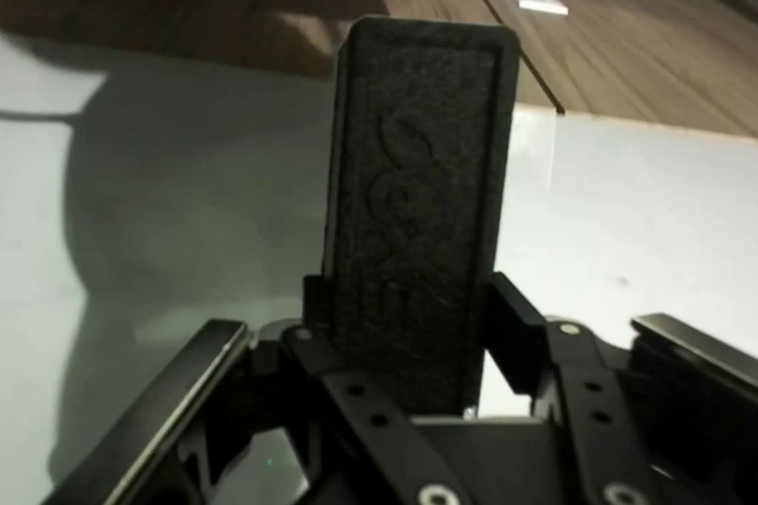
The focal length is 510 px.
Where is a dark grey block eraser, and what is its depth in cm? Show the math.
Location: (423, 176)
Endpoints: (327, 206), (498, 225)
Apparent size = √((498 - 327)² + (225 - 206)²) = 172 px
Real size ≈ 5.0 cm
Distance = focal length × real size / apparent size = 510 × 5.0 / 172 = 14.8 cm
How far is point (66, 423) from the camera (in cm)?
23.6
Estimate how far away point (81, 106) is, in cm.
42.5
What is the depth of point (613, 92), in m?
0.612
